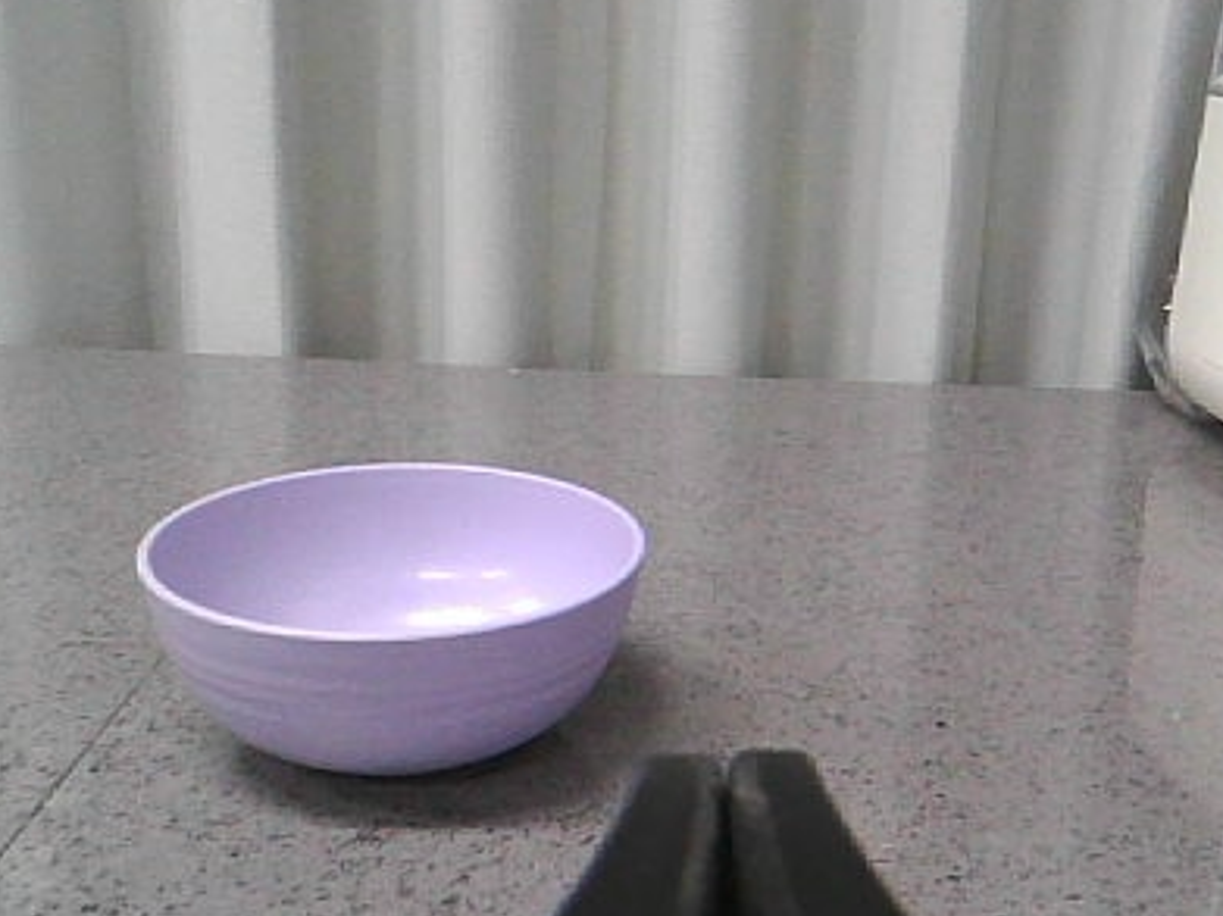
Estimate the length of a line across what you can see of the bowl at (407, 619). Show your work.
Actual span ~ 11.7 cm
Opposite edges: (151, 619), (624, 619)
Span in the image = 624 - 151 = 473 px
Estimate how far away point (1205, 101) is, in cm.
84.8
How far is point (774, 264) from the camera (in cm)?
88.0
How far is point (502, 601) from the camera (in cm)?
47.8
